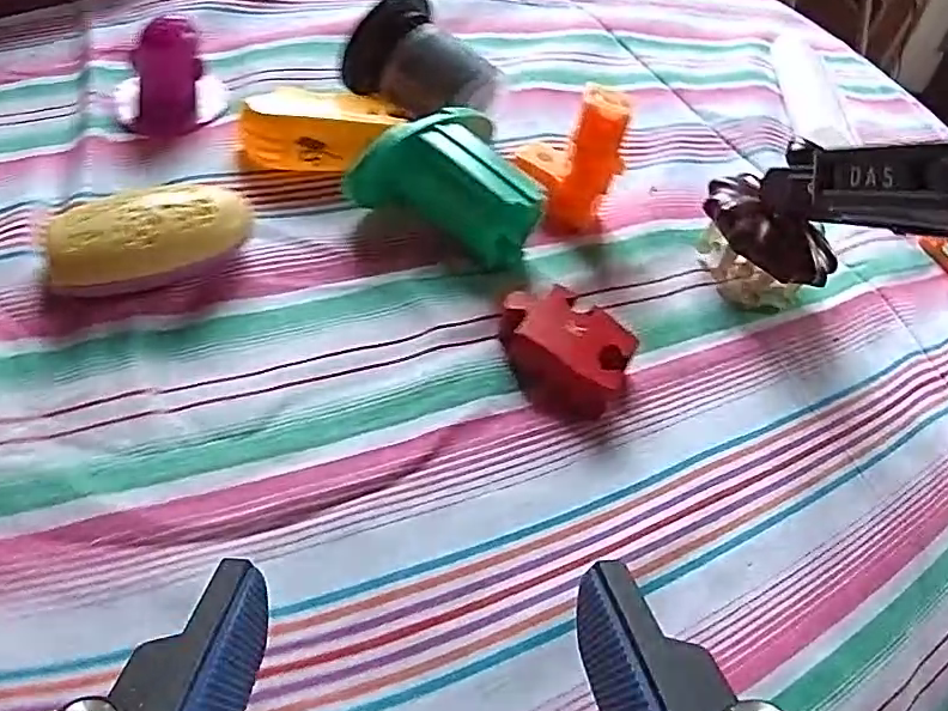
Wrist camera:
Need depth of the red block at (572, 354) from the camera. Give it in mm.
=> 229 mm
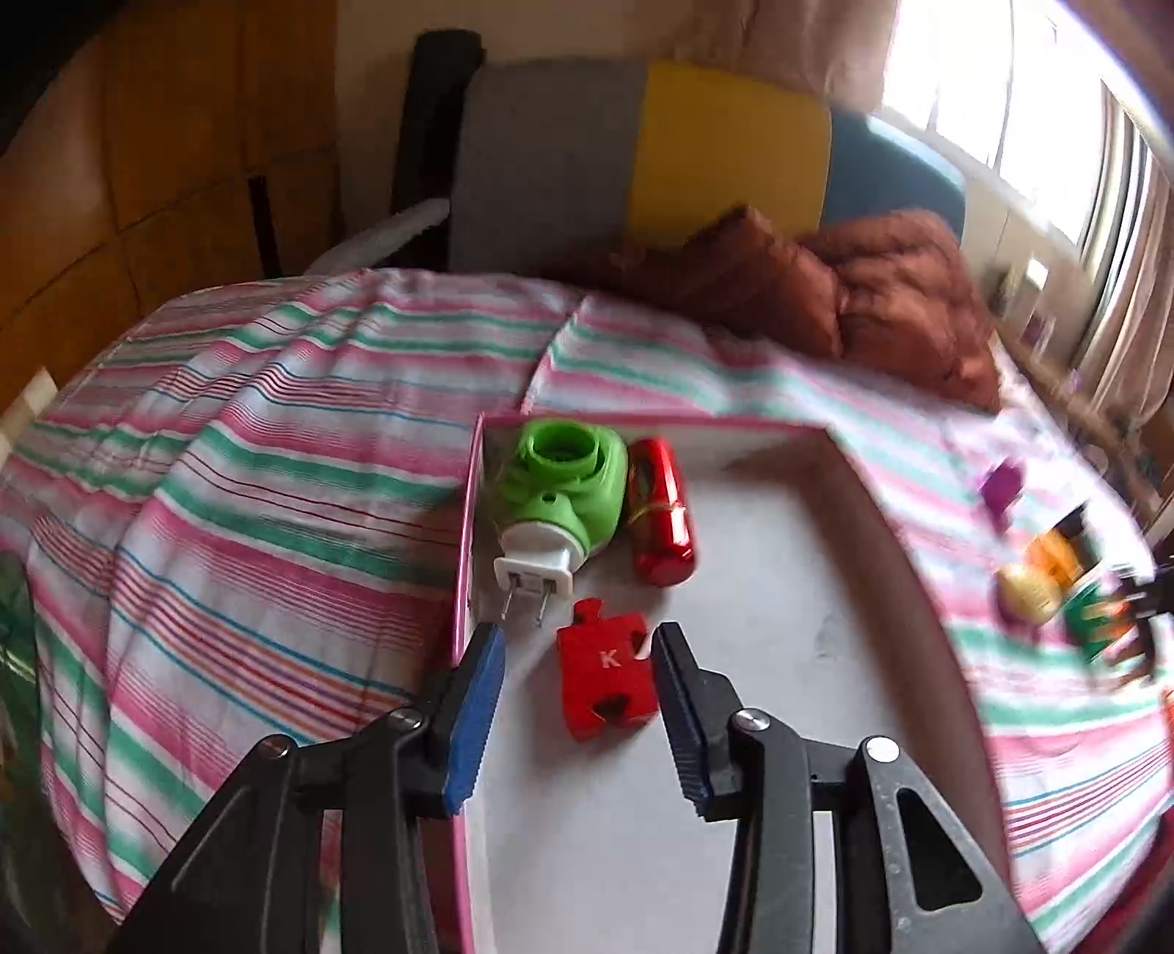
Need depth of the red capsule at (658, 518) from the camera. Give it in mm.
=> 171 mm
